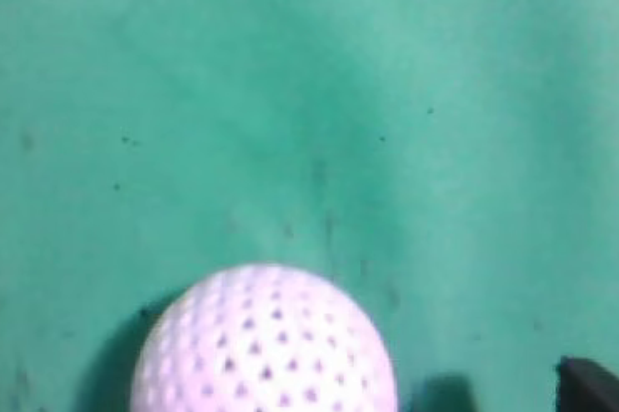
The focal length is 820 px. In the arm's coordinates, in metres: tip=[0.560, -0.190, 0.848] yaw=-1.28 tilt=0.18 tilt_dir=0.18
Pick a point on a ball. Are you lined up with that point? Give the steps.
Ball: pixel (264, 404)
Going straight down, the gripper lands at: (262, 348)
Gap right in the image ~ 0.000 m
Gap up in the image ~ -0.004 m
Image right, in the arm's axes = (cos(yaw), sin(yaw)) = (cos(-1.28), sin(-1.28)) = (0.287, -0.958)
Image up, in the arm's axes = (-sin(yaw), cos(yaw)) = (0.958, 0.287)
Move = gap right * image right + gap up * image up = 0.000 * (0.287, -0.958) + (-0.004) * (0.958, 0.287) = (-0.004, -0.001) m
Goal = tip + move = (0.560, -0.190) + (-0.004, -0.001) = (0.556, -0.191) m
Length of the move = sqrt((-0.004)**2 + (-0.001)**2) = 0.004 m
Lined up (within 0.02 m)? 0.004 < 0.02, so yes
